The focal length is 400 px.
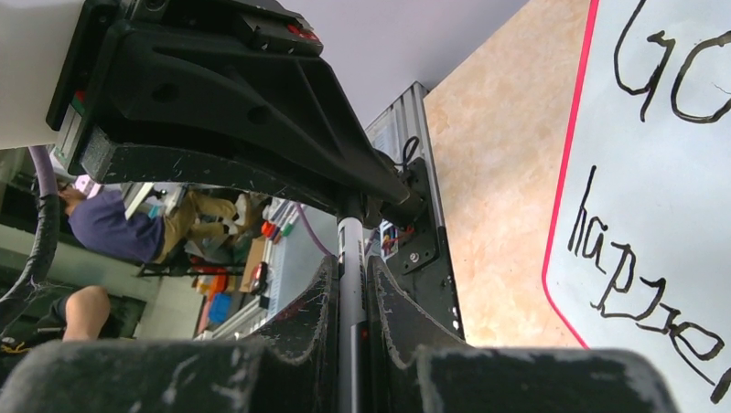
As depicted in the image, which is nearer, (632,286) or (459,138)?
(632,286)

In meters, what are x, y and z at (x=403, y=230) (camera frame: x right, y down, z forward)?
(0.060, 0.038, 0.620)

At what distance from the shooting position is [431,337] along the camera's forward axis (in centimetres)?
7.8

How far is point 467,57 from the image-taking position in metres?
0.751

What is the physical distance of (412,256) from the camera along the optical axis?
0.579 m

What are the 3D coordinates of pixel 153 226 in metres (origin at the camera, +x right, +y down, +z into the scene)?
(-1.376, 0.128, 2.564)

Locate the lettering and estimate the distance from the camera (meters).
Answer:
[649, 298], 0.237 meters

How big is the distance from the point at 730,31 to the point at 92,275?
541.8cm

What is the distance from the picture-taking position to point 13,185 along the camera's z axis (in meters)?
4.268

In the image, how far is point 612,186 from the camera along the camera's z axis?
24.5 centimetres

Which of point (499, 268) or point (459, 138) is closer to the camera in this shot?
point (499, 268)

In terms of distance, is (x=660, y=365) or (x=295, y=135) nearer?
(x=295, y=135)

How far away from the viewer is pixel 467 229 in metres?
0.522

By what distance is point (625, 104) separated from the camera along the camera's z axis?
0.724 feet

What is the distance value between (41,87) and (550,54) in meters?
0.564

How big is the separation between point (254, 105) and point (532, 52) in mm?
537

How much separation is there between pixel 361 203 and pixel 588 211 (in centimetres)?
18.6

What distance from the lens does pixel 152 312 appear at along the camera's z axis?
4549mm
